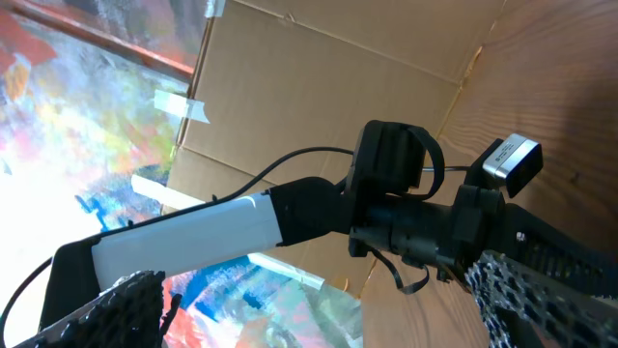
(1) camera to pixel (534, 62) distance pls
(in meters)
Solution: 0.437
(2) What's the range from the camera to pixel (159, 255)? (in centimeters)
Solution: 27.6
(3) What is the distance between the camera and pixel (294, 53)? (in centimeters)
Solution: 73.5
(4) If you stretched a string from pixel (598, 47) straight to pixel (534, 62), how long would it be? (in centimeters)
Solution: 11.6
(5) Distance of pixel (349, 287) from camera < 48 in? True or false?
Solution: True
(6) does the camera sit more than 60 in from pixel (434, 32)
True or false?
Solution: False
